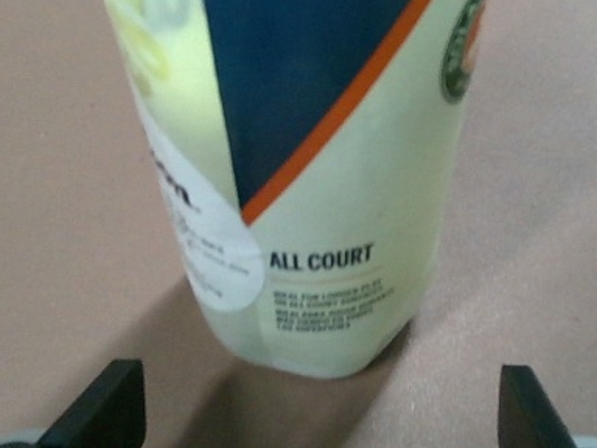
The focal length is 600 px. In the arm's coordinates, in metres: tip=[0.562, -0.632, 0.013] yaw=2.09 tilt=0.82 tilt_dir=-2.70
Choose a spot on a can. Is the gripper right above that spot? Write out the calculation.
Can: at (308, 72)
Going straight down, the gripper lands at: (322, 418)
Error right in the image ≈ -0.005 m
Error up in the image ≈ 0.011 m
Image right, in the arm's axes = (cos(yaw), sin(yaw)) = (cos(2.09), sin(2.09)) = (-0.496, 0.868)
Image up, in the arm's axes = (-sin(yaw), cos(yaw)) = (-0.868, -0.496)
Move = error right × image right + error up × image up = -0.005 × (-0.496, 0.868) + 0.011 × (-0.868, -0.496) = (-0.007, -0.010) m
Target = tip + move = (0.562, -0.632) + (-0.007, -0.010) = (0.555, -0.642) m
Length of the move = √((-0.007)² + (-0.010)²) = 0.012 m
Lined up (within 0.02 m)? 0.012 < 0.02, so yes
